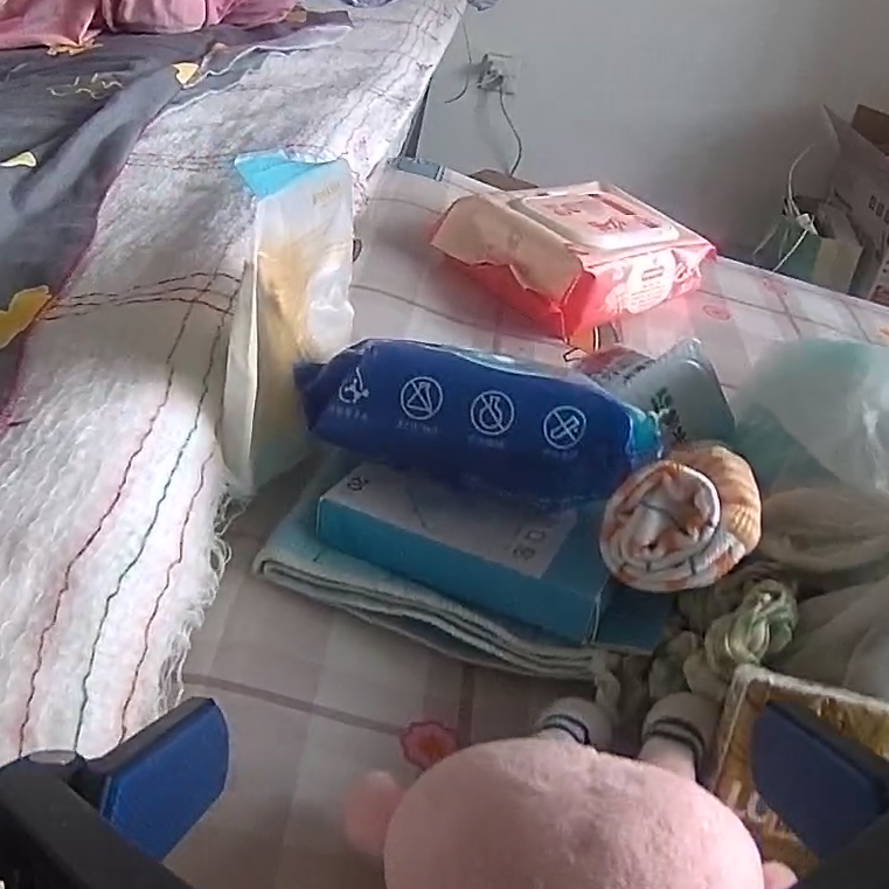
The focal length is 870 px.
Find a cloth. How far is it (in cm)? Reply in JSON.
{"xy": [679, 527], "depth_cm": 28.6}
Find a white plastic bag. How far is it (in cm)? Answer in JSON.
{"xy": [290, 317], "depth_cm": 31.0}
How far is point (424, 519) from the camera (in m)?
0.321
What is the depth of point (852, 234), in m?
1.789
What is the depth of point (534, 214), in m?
0.543
